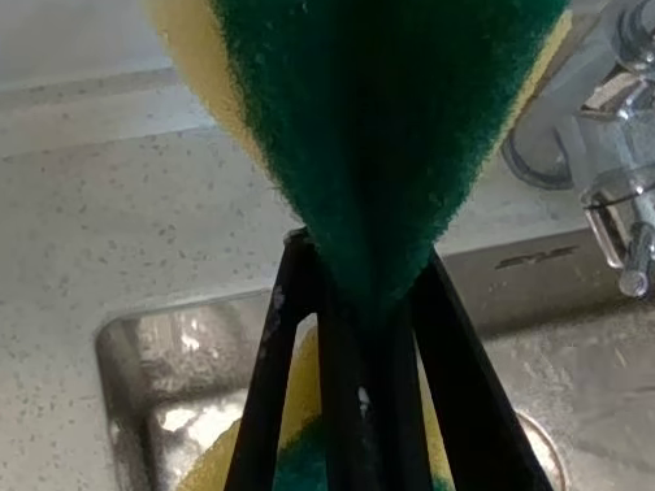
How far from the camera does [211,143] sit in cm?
44.5

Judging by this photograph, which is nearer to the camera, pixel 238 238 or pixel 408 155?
pixel 408 155

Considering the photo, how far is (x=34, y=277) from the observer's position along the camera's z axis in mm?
397

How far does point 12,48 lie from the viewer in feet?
1.172

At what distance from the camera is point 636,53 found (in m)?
0.363

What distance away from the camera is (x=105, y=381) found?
397 mm

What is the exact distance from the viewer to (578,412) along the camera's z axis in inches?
25.64

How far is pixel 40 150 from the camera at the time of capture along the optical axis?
42.0 cm

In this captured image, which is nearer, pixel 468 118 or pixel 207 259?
pixel 468 118

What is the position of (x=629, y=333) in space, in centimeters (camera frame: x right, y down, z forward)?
(23.7, 7.0, 67.6)

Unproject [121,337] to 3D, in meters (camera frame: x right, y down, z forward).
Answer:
(-0.104, 0.046, 0.417)

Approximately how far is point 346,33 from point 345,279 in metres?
0.027

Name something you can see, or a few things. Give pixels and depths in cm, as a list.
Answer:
- folded green-and-yellow sponge (365, 68): 8.9 cm

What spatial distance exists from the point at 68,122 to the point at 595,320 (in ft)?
1.460

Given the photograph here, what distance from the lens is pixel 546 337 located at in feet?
2.179

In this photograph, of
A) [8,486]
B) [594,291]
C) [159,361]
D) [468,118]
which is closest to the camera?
[468,118]

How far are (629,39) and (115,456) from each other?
0.289 meters
